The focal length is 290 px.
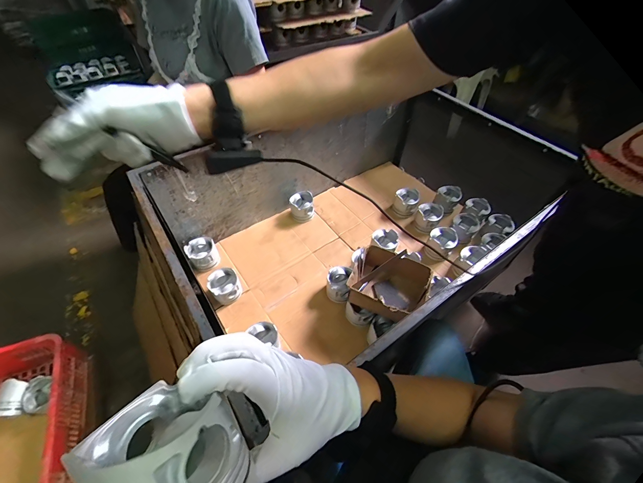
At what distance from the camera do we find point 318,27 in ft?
4.416

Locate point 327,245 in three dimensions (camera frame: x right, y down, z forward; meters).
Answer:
(0.024, 0.016, 1.092)

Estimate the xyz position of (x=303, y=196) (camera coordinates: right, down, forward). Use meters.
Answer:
(-0.070, -0.174, 1.133)

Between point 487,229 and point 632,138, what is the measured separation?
2.517ft

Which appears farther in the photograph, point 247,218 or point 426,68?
point 247,218

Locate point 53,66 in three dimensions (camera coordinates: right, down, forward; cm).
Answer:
(-170.9, -111.5, 187.6)

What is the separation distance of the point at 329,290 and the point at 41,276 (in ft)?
6.832

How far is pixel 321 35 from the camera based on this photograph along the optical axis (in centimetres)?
137.6

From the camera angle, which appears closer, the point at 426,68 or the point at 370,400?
the point at 370,400

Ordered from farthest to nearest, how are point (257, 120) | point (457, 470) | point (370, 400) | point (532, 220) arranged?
1. point (532, 220)
2. point (257, 120)
3. point (370, 400)
4. point (457, 470)

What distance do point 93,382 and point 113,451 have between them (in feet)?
3.236

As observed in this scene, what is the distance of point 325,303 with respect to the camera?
926 mm

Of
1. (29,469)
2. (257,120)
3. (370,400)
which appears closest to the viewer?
(370,400)

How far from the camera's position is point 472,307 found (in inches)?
48.88

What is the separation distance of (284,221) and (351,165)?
0.389m

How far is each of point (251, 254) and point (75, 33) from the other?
6.317 ft

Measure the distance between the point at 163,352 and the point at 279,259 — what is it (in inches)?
18.27

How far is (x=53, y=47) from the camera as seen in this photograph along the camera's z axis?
184.6cm

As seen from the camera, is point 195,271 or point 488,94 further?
point 488,94

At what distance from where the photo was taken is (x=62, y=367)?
2.746 feet

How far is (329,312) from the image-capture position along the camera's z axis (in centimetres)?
89.8

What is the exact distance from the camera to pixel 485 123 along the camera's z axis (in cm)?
100.3

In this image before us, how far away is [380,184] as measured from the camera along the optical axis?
4.401 ft
